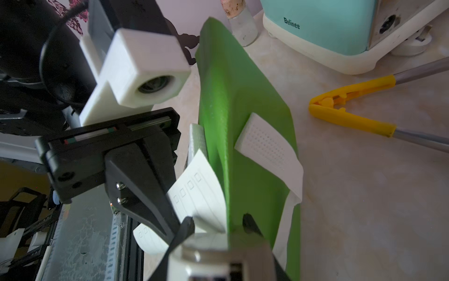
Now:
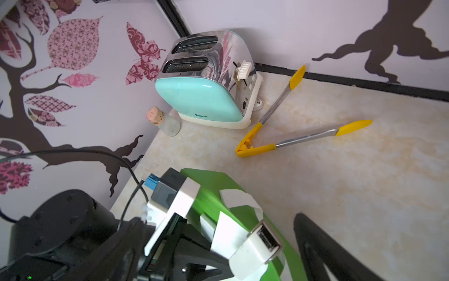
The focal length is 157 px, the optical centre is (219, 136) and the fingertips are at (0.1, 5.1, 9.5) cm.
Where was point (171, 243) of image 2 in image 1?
[117, 139]
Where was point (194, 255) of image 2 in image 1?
[133, 180]
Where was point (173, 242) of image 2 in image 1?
[122, 139]
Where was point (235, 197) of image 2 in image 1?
[270, 149]
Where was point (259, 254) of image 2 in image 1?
out of view
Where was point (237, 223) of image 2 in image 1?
[221, 186]
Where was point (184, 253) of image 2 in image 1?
[120, 167]
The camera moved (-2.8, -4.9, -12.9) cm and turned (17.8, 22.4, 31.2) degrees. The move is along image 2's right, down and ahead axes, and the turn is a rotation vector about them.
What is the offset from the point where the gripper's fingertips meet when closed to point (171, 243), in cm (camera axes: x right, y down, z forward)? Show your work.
Same point in image 1: (117, 139)
Lens distortion: small
Without the rotation = (117, 139) rotated by (-17.8, -22.4, -31.2) degrees = (14, 317)
Disparity in x = 14 - 171 = -157 px
Pixels from centre = 14 - 219 = -205 px
Depth = (focal length * move right - pixels from centre * move ahead) / disparity = (157 * (-2.8) - (-205) * (-12.9)) / (-157) = (-439.6 - 2644.5) / (-157) = -3084.1 / (-157) = 19.6 cm
Right of the camera ≈ -5.9 cm
Down from the camera ≈ 12.5 cm
From the fingertips = (right, down, depth) - fingertips = (-5.9, 12.5, 19.6) - (0.1, 5.1, 9.5) = (-6.0, 7.4, 10.1) cm
Would closing now pinch that exact spot? no
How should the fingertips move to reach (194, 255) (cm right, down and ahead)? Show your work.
Same point in image 1: (133, 180)
Lens distortion: small
Without the rotation = (133, 180) rotated by (-17.8, -22.4, -31.2) degrees = (73, 363)
Disparity in x = 73 - 194 = -121 px
Pixels from centre = 73 - 219 = -146 px
Depth = (focal length * move right - pixels from centre * move ahead) / disparity = (157 * (-2.8) - (-146) * (-12.9)) / (-121) = (-439.6 - 1883.4) / (-121) = -2323 / (-121) = 19.2 cm
Right of the camera ≈ -3.0 cm
Down from the camera ≈ 13.6 cm
From the fingertips = (right, down, depth) - fingertips = (-3.0, 13.6, 19.2) - (0.1, 5.1, 9.5) = (-3.1, 8.5, 9.7) cm
Would closing now pinch that exact spot? no
